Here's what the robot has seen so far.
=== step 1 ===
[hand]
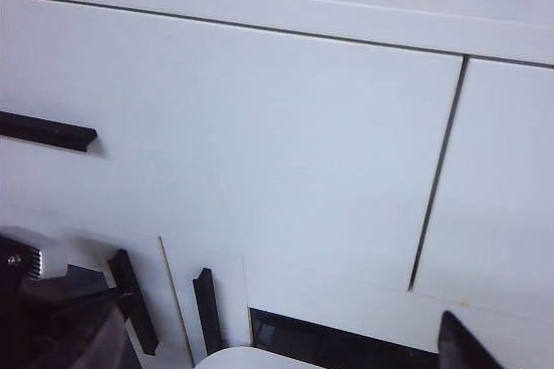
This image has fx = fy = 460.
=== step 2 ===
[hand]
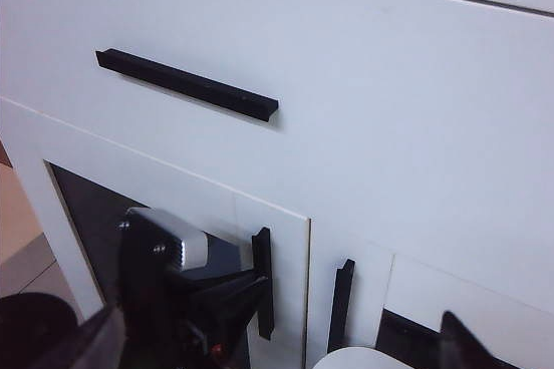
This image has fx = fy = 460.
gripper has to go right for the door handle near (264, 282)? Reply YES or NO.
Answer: NO
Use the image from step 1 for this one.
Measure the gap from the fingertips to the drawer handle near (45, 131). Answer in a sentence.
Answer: The drawer handle near (45, 131) sits 0.272 m from the gripper's fingertips.
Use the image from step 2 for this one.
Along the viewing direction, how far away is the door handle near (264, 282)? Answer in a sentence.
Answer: The door handle near (264, 282) lies at roughly 0.394 m from the camera.
